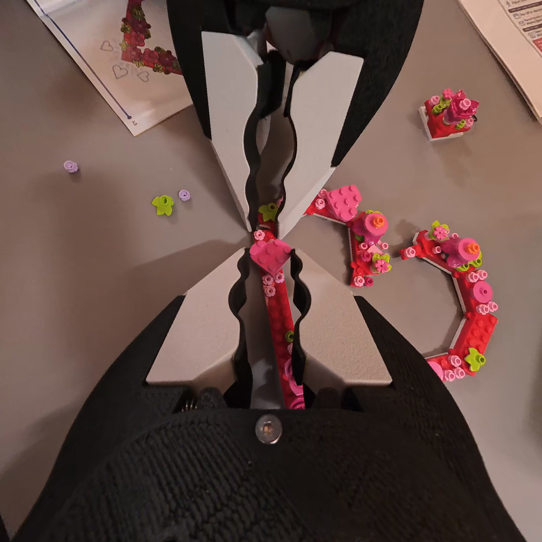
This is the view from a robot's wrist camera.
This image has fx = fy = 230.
the spot at (339, 113) depth estimate (cm): 10
the spot at (200, 21) or the spot at (496, 236) nearer camera: spot at (200, 21)
the spot at (178, 270) depth from viewpoint (cm): 16
distance from camera to the spot at (145, 183) (cm): 17
viewer distance to the spot at (59, 511) (cm): 4
